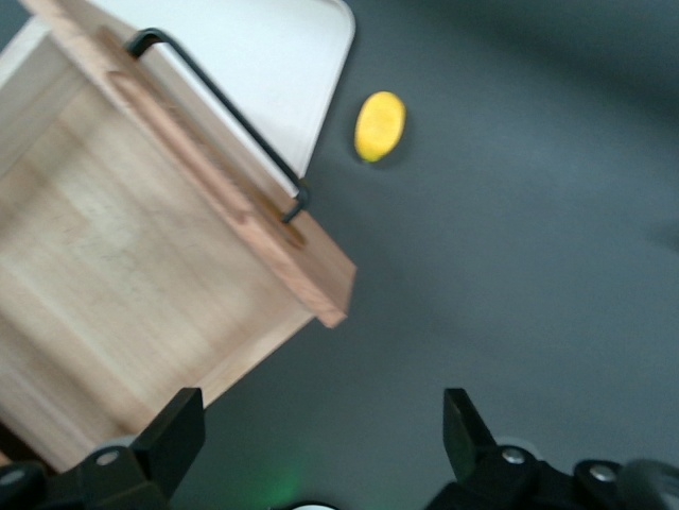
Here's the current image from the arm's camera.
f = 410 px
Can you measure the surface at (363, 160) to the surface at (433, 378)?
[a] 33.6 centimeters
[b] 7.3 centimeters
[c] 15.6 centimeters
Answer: a
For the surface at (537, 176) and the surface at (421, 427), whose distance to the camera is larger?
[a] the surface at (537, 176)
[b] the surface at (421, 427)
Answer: b
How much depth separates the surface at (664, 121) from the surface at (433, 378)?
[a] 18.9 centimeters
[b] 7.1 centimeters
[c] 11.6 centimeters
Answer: c
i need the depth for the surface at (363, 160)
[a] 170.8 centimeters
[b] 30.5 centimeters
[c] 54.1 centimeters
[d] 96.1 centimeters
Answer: c
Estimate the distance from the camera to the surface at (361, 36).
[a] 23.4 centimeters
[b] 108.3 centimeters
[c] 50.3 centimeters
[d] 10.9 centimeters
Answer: c
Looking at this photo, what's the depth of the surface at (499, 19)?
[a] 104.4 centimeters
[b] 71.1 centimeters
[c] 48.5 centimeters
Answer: c
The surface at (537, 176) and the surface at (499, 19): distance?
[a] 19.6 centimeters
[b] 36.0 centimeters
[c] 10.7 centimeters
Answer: a
